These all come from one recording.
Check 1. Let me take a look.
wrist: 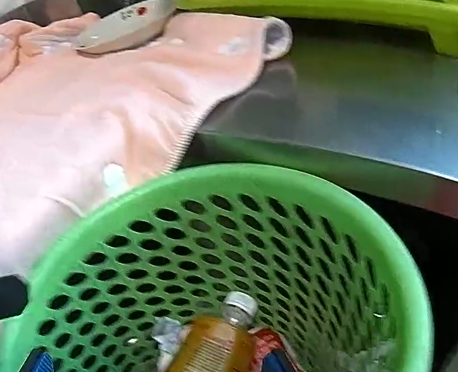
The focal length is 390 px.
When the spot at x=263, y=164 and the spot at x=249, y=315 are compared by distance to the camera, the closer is the spot at x=263, y=164.
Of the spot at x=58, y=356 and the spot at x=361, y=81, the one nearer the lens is the spot at x=58, y=356.
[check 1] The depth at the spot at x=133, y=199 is 12.1 inches.
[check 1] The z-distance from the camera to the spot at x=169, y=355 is 13.8 inches.
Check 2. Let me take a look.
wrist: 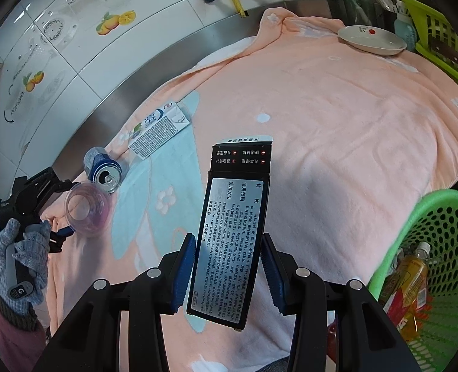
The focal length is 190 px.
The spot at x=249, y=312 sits 5.1 inches from the camera.
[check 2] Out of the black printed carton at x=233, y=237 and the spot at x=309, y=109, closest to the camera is the black printed carton at x=233, y=237.
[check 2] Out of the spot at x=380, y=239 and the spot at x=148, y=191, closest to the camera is the spot at x=380, y=239.
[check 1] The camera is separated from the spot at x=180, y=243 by 13.3 inches.
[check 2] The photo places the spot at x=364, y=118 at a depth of 6.8 inches.
